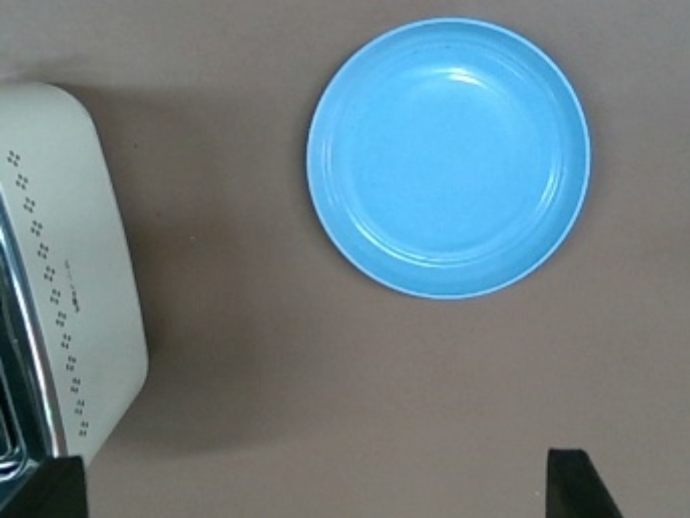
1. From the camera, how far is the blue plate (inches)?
The camera sees the blue plate at a depth of 22.0 in.
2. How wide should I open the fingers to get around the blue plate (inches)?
The true width of the blue plate is 7.8 in.
